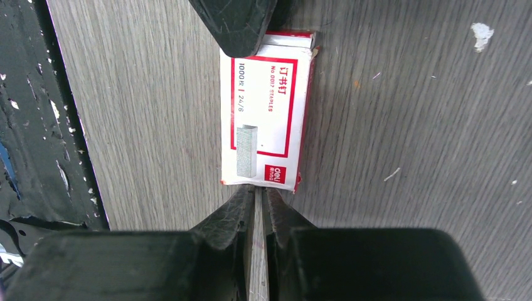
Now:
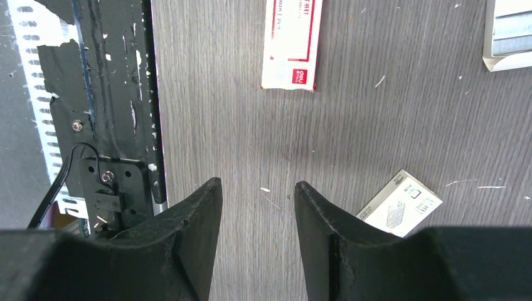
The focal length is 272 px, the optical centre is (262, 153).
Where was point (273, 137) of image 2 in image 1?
hidden
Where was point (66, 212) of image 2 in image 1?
[10, 262]
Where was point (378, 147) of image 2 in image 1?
hidden
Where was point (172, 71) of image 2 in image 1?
[102, 130]
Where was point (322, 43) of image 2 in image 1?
[309, 116]
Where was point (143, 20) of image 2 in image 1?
[50, 60]
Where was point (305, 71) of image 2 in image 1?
[282, 168]
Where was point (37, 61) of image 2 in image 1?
out of view
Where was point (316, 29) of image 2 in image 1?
[299, 110]
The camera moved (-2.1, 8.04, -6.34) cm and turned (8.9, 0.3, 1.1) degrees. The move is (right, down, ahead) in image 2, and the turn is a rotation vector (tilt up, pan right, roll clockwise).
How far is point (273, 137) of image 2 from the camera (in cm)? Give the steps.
In image 1: hidden, so can't triangulate
Depth ~ 22.1 cm
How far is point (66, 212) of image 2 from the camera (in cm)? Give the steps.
In image 1: (10, 262)
Lens distortion: small
Without the rotation = (10, 262) rotated by (-8.9, -0.3, -1.1) degrees = (-11, 321)
Parallax in y = 321 - 212 = 109 px
Pixels from centre = 321 - 153 = 168 px
Depth = (focal length * move down - pixels from centre * move ahead) / parallax = (272 * 8.04 - 168 * (-6.34)) / 109 = (2186.88 - (-1065.12)) / 109 = 3252 / 109 = 29.8 cm
